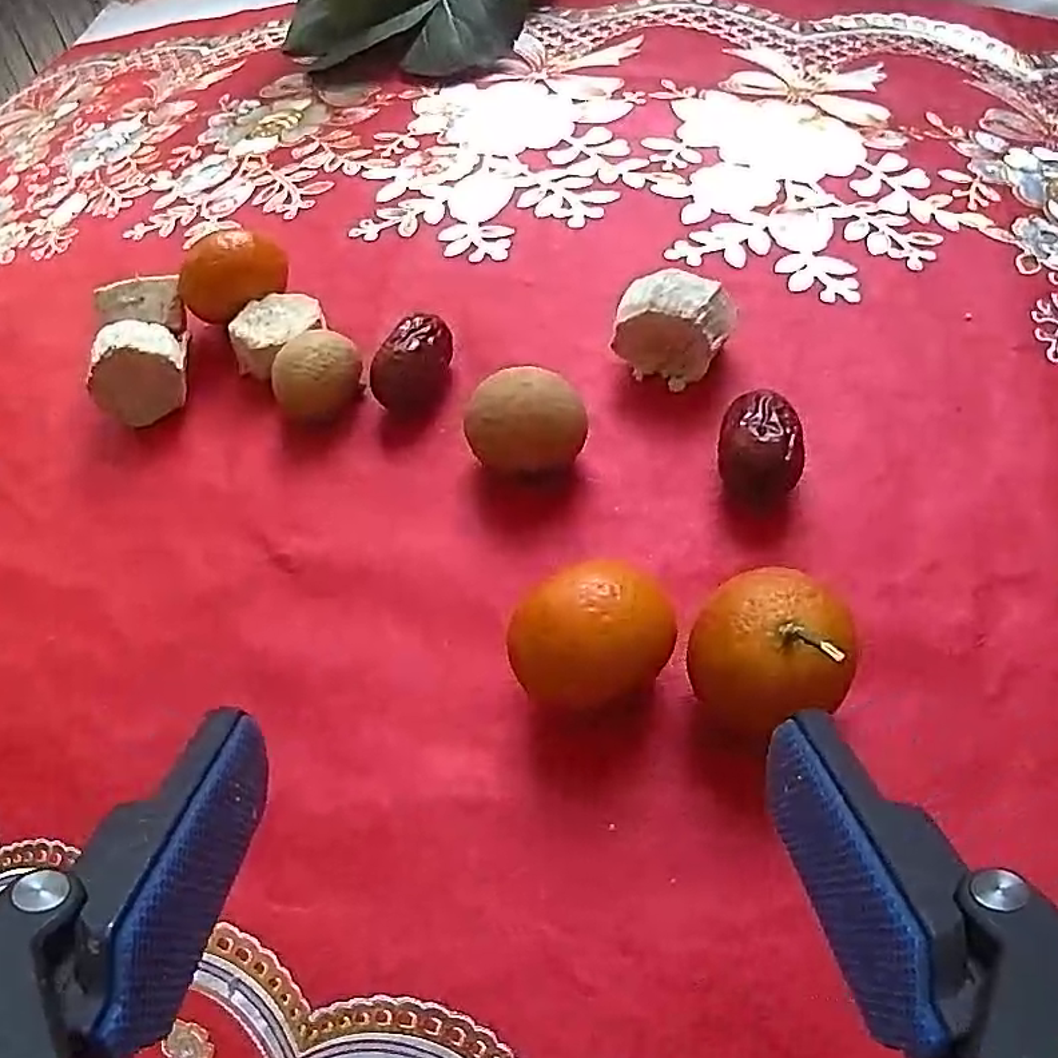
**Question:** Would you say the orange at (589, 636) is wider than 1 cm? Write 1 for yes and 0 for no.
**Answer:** 1

